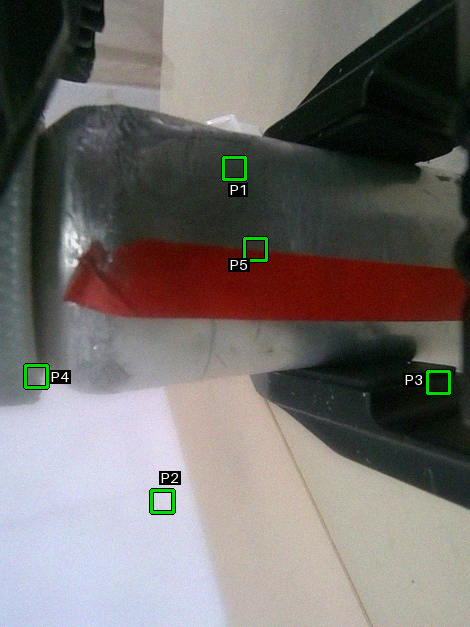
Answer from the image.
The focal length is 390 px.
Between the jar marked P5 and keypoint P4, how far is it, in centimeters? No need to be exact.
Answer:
4 cm.
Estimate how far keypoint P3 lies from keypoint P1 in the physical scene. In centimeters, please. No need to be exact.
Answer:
5 cm.
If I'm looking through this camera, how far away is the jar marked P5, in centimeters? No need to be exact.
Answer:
6 cm.
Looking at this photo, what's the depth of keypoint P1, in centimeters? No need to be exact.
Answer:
6 cm.
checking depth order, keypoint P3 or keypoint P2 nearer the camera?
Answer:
Keypoint P3.
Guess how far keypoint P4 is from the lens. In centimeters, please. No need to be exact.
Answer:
6 cm.
